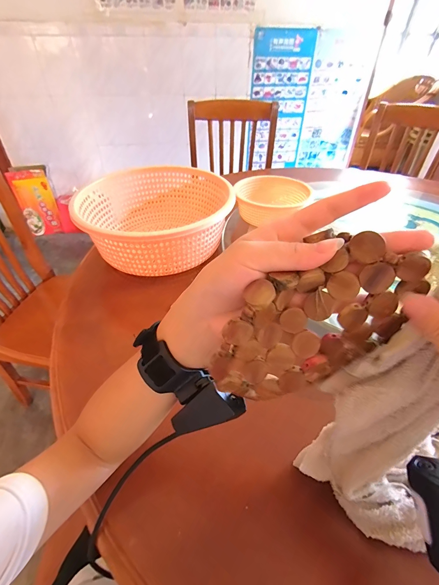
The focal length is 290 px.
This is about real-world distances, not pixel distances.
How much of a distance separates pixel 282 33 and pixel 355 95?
623 millimetres

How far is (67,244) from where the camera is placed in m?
2.24

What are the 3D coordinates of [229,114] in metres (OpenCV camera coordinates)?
(0.047, -0.803, 1.315)

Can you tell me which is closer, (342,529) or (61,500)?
(61,500)

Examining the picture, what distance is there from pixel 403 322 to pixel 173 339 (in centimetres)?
16.0

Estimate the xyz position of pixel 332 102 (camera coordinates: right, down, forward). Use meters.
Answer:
(0.770, -1.295, 1.982)

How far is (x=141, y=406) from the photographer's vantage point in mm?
262

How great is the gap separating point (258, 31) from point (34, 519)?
227.3cm

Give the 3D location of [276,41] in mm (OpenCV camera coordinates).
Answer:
(336, -1490, 1731)

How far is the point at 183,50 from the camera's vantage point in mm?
1756

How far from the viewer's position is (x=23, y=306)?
1.03 meters

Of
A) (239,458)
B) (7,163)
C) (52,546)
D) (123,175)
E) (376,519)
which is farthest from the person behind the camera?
(7,163)

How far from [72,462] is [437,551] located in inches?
11.13

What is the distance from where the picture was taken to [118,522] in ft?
0.96

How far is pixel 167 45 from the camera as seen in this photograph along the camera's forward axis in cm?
172.8

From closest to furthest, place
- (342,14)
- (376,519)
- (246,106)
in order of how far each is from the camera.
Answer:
(376,519), (246,106), (342,14)

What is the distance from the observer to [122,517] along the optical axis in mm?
296

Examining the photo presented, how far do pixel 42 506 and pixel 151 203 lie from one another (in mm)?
642

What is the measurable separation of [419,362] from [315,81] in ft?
7.47

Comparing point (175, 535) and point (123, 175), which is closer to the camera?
point (175, 535)

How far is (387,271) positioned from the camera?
165 mm

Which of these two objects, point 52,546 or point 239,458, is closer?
point 239,458

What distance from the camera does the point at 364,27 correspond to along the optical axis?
1739mm
